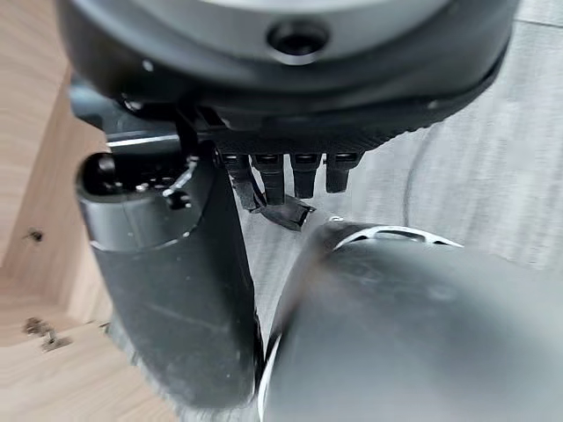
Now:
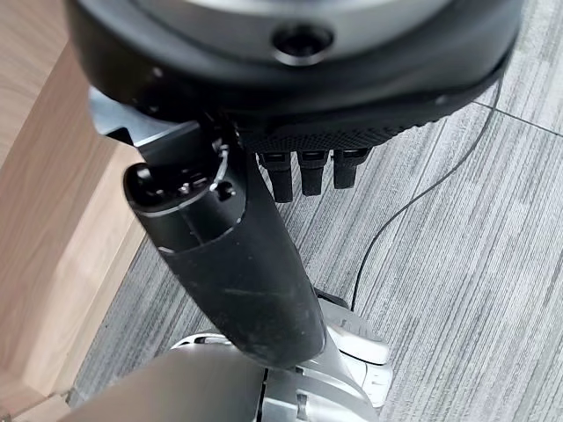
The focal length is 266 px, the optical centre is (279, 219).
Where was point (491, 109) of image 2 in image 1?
hidden
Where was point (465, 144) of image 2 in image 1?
hidden
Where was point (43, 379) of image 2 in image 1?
[82, 309]
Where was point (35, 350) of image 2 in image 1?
[75, 287]
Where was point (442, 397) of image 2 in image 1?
hidden
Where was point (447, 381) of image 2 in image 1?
hidden
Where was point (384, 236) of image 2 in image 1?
hidden
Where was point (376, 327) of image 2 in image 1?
hidden
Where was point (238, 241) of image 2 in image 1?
on the gripper
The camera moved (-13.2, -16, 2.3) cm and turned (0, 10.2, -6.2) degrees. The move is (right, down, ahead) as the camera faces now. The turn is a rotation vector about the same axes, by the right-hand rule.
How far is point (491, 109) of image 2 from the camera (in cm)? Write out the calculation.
Match in image 1: hidden, so can't triangulate
Depth ~ 60.3 cm
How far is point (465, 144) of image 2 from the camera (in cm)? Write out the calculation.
Match in image 1: hidden, so can't triangulate
Depth ~ 59.7 cm
